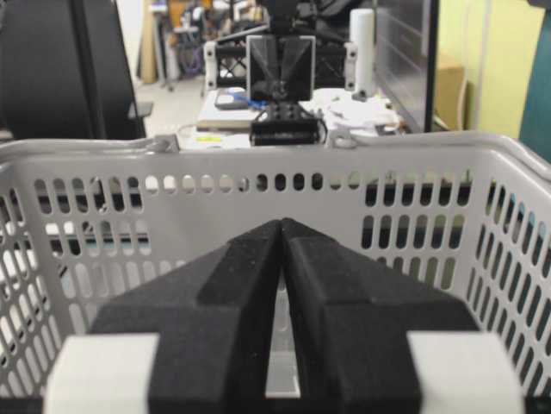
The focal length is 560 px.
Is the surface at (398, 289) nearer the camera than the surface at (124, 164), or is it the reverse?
That would be the surface at (398, 289).
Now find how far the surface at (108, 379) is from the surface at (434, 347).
Approximately 4.5 cm.
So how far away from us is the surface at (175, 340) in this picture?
The depth is 8.0 cm.
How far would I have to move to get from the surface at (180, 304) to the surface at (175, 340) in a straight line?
I get 0.8 cm.
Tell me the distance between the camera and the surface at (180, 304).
Roughly 8.7 cm.
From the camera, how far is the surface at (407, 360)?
About 7.8 cm.
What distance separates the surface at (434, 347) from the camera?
The depth is 7.8 cm.
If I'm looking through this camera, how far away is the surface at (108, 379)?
It's about 7.4 cm away.
